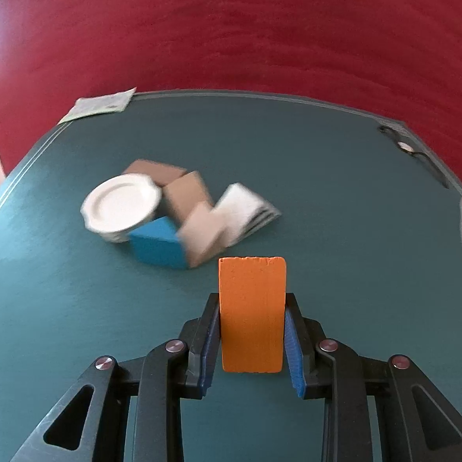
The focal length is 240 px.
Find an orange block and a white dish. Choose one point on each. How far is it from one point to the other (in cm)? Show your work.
Orange block: at (251, 284), depth ≈ 10.4 cm
White dish: at (120, 204), depth ≈ 16.8 cm
Difference in the image plane ≈ 11.4 cm
Depth difference = 16.8 − 10.4 = 6.4 cm
Straight-line distance = √(difference in the image plane² + depth difference²) = √(11.4² + 6.4²) = 13.1 cm
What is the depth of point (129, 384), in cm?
6.2
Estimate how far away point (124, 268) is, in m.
0.15
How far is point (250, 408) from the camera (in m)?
0.11
